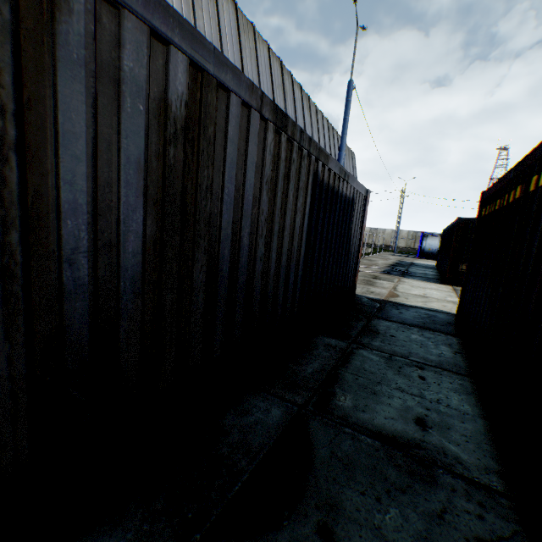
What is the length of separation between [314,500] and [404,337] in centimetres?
392

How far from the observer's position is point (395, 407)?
290 cm

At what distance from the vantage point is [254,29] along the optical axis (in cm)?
1321

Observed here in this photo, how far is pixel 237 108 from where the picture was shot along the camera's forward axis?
229cm

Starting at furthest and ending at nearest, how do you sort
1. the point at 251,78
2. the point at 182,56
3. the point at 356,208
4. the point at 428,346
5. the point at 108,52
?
the point at 251,78 > the point at 356,208 > the point at 428,346 > the point at 182,56 > the point at 108,52

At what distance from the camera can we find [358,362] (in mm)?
3885

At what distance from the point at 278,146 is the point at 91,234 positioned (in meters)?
2.19

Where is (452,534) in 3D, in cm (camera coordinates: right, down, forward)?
(113, 164, 168)

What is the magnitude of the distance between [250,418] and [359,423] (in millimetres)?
1054

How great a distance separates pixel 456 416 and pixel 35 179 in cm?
395

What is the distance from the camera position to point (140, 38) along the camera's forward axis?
4.94ft

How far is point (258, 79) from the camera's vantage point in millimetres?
13336

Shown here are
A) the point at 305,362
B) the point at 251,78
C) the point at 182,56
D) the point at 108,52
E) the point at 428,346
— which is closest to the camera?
the point at 108,52

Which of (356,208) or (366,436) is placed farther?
(356,208)

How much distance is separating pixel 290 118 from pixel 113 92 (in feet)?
6.77

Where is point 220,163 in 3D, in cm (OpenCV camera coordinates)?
(-42, -89, 224)

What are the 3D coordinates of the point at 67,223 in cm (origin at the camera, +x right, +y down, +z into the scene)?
(-101, -23, 134)

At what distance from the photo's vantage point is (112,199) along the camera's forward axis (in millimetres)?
1534

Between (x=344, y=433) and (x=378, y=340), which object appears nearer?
(x=344, y=433)

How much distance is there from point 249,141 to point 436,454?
321cm

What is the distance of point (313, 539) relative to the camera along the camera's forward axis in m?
1.58

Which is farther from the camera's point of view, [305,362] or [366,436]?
[305,362]

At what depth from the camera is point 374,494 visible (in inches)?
74.6
